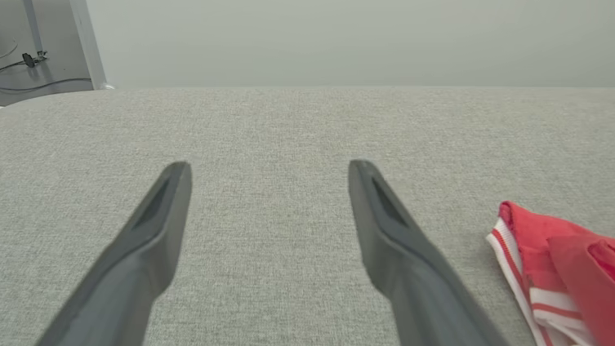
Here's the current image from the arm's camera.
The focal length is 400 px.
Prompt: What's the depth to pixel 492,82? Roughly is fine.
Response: About 0.68 m.

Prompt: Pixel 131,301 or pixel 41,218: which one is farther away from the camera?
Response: Pixel 41,218.

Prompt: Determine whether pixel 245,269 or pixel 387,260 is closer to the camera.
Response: Pixel 387,260.

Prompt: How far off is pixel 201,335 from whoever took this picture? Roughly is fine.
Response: About 0.20 m.

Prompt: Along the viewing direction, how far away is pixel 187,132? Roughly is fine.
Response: About 0.35 m.

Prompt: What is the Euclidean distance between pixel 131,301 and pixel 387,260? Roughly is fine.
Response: About 0.05 m.

